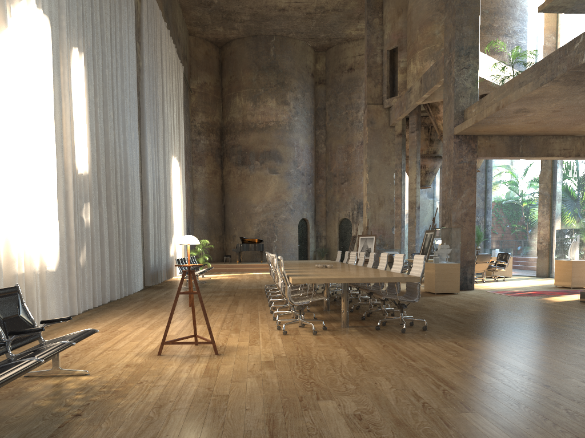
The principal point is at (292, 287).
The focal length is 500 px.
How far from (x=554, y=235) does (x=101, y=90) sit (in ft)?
95.5

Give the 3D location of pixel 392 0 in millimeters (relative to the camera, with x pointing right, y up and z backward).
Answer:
(3638, 10453, -18323)

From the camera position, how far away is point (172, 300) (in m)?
10.8

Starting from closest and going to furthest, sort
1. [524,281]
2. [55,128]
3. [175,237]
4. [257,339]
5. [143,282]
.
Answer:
1. [257,339]
2. [55,128]
3. [143,282]
4. [524,281]
5. [175,237]

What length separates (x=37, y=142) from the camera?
6.67 m

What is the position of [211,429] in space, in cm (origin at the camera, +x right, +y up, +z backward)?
(-51, -90, -318)

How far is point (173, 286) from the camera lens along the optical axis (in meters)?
14.9

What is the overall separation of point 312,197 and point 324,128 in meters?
3.95

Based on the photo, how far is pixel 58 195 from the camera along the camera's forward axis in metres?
7.50

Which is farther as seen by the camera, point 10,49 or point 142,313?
point 142,313

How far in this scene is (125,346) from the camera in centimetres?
587

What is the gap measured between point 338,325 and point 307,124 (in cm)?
2089

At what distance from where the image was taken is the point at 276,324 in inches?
293

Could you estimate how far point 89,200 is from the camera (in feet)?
29.0

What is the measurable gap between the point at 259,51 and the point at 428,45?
1149 cm

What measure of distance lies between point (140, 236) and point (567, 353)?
33.7 ft

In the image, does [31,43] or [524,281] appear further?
[524,281]

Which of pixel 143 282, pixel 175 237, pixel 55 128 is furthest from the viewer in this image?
pixel 175 237

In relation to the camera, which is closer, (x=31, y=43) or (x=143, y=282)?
(x=31, y=43)

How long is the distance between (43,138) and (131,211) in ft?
15.8

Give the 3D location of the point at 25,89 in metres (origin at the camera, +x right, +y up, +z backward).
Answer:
(-3.35, 2.47, -6.29)

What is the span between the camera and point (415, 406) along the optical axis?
11.8ft

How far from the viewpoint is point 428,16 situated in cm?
1578
